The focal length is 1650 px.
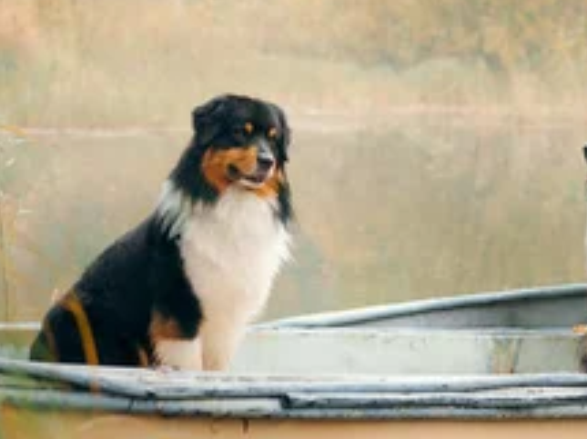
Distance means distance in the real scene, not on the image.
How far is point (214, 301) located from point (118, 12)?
65.1 ft

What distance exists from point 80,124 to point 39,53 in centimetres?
106

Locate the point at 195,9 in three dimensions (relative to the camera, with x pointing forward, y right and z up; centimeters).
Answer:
(2764, -162, 349)

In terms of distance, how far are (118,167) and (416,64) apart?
1356cm

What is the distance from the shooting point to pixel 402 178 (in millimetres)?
18399

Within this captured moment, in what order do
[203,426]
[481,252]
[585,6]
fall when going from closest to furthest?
[203,426]
[481,252]
[585,6]

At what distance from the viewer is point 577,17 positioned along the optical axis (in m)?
28.9

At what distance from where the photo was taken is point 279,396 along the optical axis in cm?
464

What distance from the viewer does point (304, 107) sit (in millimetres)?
26679

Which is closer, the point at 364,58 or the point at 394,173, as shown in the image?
the point at 394,173

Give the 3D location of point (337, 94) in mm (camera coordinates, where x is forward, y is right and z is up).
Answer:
(27374, 726, 2076)

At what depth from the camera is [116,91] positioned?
21.8 m

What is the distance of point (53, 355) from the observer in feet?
17.4

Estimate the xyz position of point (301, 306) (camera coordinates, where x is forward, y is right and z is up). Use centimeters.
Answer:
(1051, 5, -55)

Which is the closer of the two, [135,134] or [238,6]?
[135,134]

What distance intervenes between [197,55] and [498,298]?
18033mm

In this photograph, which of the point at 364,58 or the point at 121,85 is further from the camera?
the point at 364,58

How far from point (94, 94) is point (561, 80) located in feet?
25.7

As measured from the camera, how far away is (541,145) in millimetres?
23378

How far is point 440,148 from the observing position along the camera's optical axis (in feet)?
73.4

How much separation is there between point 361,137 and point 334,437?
19.4m

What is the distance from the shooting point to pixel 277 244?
5454 mm

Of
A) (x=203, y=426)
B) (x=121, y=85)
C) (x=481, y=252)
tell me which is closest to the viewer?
(x=203, y=426)
